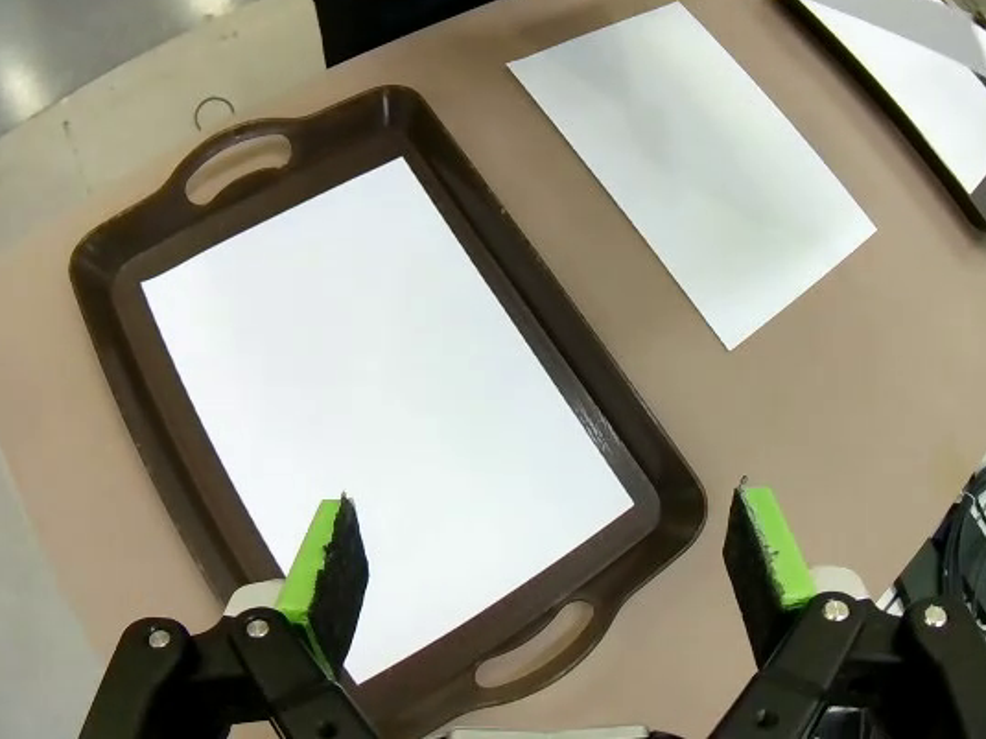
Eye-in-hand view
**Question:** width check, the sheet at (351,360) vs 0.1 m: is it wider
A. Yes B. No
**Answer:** A

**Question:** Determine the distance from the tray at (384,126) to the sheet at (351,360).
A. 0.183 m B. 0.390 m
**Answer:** A

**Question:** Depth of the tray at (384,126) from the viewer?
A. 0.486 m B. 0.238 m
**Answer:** A

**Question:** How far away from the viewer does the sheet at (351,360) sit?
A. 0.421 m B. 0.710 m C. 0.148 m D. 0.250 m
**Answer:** A

